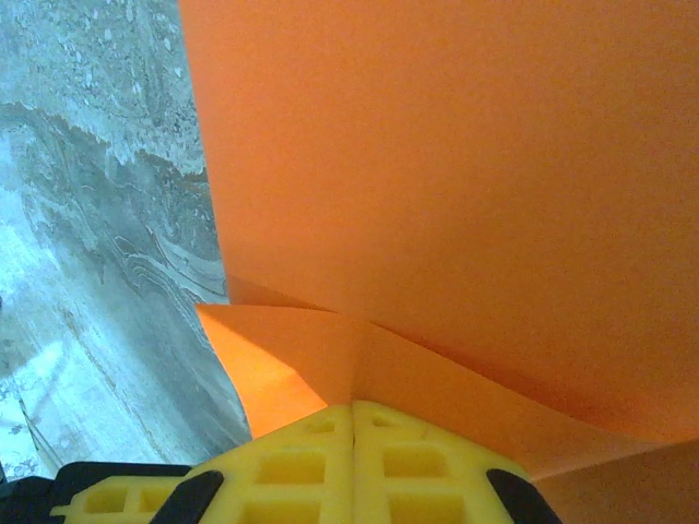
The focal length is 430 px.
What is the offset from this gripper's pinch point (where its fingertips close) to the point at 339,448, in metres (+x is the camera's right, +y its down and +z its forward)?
(-0.003, -0.005, -0.023)

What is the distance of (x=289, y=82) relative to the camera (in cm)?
7.6

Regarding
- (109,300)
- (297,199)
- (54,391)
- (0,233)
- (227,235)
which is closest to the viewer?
(297,199)

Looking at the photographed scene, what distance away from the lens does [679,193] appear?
0.152ft

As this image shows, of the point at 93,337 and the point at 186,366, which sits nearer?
the point at 186,366

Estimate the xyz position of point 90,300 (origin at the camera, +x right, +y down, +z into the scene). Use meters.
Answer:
(-0.125, 0.018, 0.203)

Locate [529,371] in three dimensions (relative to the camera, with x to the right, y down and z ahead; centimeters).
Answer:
(2.6, 1.6, 6.2)

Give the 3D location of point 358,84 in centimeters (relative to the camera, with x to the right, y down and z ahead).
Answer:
(0.1, -2.8, 6.7)

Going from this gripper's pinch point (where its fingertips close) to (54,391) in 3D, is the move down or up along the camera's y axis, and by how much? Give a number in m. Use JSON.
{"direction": "down", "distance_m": 0.072}

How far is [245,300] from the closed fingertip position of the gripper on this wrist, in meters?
0.04

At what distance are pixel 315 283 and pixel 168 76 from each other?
2.53 inches

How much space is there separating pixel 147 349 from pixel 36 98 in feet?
0.36

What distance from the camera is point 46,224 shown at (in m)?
0.21

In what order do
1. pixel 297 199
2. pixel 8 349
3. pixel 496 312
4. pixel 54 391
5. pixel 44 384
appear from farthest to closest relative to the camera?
pixel 8 349
pixel 44 384
pixel 54 391
pixel 297 199
pixel 496 312

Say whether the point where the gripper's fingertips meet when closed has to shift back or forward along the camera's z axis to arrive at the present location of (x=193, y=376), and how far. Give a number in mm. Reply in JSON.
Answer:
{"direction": "forward", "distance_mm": 54}

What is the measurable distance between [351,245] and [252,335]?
42 mm

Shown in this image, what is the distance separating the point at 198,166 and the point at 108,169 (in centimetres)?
5.8

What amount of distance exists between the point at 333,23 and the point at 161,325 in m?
0.12

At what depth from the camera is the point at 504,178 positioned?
0.06 metres

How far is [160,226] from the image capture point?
13.1 cm

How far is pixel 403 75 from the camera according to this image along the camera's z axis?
0.204 ft

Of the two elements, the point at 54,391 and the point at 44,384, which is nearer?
the point at 54,391

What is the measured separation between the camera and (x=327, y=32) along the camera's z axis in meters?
0.07

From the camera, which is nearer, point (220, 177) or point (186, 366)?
point (220, 177)

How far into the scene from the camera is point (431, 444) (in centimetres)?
7.1

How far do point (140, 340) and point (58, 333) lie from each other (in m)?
0.14

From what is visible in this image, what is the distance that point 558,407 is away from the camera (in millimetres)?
61
